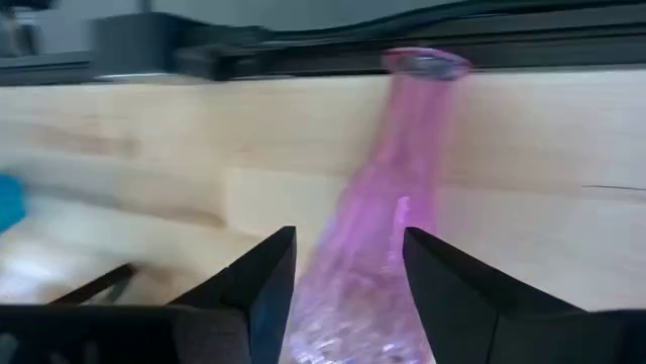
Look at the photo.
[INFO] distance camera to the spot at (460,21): 138 millimetres.
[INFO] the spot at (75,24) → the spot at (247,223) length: 186 millimetres.
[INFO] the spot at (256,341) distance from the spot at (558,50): 149 millimetres.
